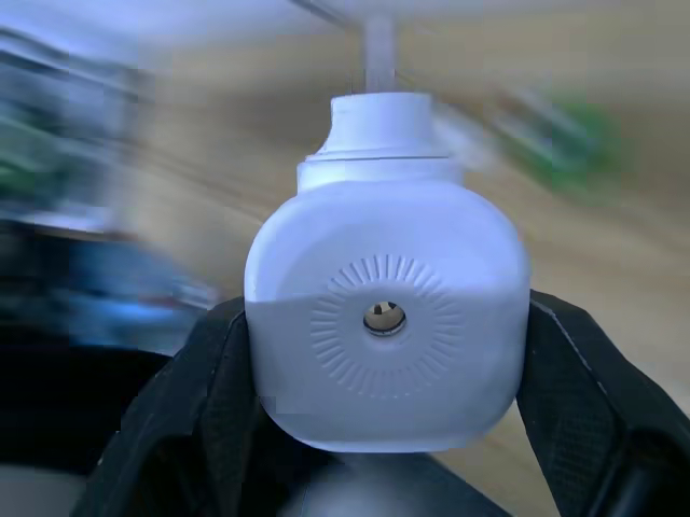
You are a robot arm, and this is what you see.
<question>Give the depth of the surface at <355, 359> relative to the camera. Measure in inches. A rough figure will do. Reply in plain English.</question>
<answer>The estimated depth of the surface at <355, 359> from the camera is 3 inches.</answer>
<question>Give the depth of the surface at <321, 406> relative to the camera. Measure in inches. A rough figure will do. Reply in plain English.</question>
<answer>The estimated depth of the surface at <321, 406> from the camera is 3 inches.</answer>
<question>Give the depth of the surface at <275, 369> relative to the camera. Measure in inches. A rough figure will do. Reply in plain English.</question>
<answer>The estimated depth of the surface at <275, 369> from the camera is 3 inches.</answer>
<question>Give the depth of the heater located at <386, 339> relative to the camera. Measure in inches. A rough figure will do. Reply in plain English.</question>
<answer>The estimated depth of the heater located at <386, 339> from the camera is 3 inches.</answer>
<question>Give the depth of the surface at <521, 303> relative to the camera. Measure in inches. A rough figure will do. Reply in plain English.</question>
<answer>The estimated depth of the surface at <521, 303> from the camera is 3 inches.</answer>
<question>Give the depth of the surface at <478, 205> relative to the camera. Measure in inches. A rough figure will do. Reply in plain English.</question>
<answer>The estimated depth of the surface at <478, 205> from the camera is 3 inches.</answer>
